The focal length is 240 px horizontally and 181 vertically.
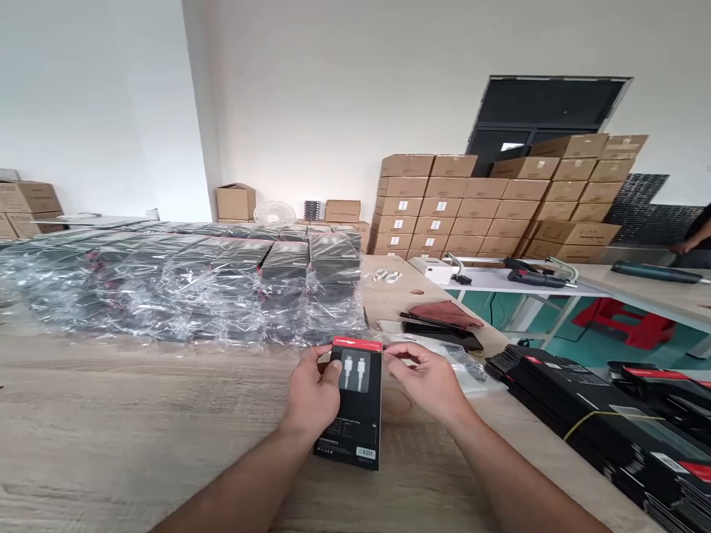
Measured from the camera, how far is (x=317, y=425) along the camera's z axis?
27.3cm

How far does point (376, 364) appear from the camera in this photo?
37.4 cm

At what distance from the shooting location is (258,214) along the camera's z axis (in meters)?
1.543

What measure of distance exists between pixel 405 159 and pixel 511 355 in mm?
2196

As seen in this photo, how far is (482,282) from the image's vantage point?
119.8 centimetres

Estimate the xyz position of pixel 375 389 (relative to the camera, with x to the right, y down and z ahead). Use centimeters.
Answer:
(2.4, 22.9, 35.0)

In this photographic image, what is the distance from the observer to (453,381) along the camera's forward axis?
34.4 cm

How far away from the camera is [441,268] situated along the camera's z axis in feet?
3.606

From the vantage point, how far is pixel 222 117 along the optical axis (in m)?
1.798

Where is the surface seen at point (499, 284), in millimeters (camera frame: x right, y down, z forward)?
(617, 107, 1220)

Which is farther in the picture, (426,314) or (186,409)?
(426,314)

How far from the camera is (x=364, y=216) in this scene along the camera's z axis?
8.819ft

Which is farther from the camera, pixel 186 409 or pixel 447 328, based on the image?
pixel 447 328

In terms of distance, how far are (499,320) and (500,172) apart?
186.4 cm

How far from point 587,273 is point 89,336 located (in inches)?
80.16

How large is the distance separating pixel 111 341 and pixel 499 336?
902mm

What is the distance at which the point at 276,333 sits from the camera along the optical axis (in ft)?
1.492

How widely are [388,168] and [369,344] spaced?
2284mm

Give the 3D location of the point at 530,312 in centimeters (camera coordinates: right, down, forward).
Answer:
(96.9, 35.1, 162.6)

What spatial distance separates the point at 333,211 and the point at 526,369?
7.387 feet
